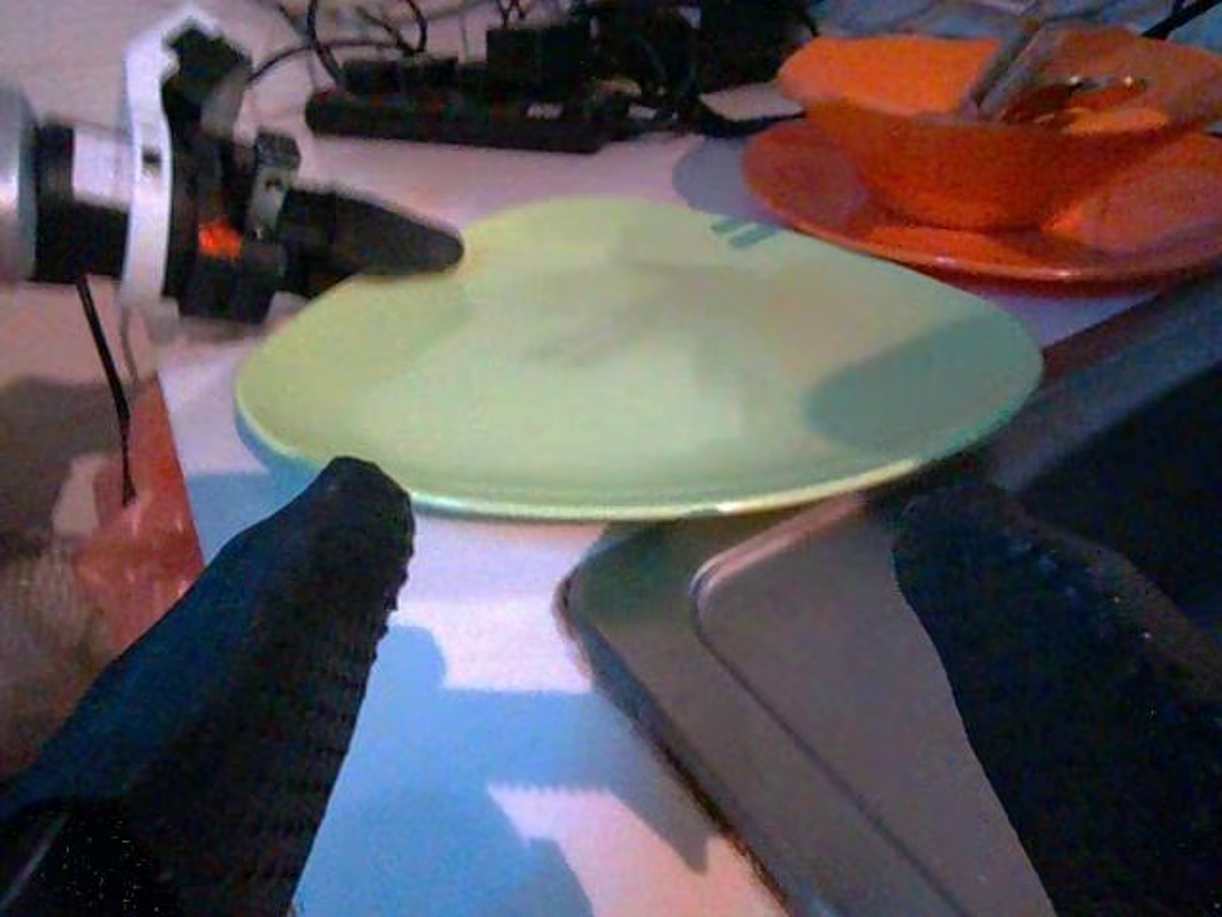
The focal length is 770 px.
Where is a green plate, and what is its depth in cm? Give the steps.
Location: (621, 358)
Edge pixels: (249, 359), (1039, 359)
Size in the image = 1039 - 249 = 790 px
Real size ≈ 24.2 cm
Depth = focal length × real size / size in the image = 770 × 24.2 / 790 = 23.6 cm
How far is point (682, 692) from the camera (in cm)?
15.0
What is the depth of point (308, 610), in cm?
7.1
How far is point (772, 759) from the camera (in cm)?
13.8
